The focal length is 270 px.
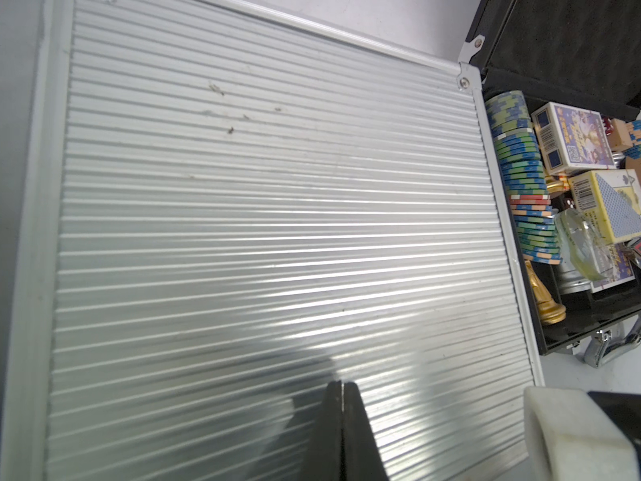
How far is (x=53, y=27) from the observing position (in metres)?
0.106

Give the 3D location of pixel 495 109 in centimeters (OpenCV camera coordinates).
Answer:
(14.2, -9.9, 21.3)

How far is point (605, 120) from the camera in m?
0.281

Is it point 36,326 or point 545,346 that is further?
point 545,346

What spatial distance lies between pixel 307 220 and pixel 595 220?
0.274 meters

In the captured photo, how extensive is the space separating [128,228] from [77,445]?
0.060 m

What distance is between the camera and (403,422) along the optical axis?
0.364ft

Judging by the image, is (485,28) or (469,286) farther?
(485,28)

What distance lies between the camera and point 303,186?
0.120 meters

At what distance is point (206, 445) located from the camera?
8.7 centimetres

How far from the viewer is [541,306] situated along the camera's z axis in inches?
7.07

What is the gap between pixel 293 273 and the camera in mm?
108

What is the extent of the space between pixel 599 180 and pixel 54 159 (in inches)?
14.61

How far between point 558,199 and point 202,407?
12.09 inches

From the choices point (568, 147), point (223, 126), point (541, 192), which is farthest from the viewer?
point (568, 147)

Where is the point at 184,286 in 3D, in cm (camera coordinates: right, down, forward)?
(-4.7, 1.5, 9.4)

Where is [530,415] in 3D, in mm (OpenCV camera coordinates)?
(77, 60, 96)

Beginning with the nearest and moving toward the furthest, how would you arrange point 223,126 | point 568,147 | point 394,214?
point 223,126
point 394,214
point 568,147

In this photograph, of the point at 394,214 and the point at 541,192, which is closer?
the point at 394,214

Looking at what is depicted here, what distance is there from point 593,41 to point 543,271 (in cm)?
21.7

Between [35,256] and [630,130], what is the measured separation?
0.500m

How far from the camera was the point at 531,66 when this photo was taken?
0.231 m

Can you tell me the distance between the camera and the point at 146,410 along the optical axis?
0.083m
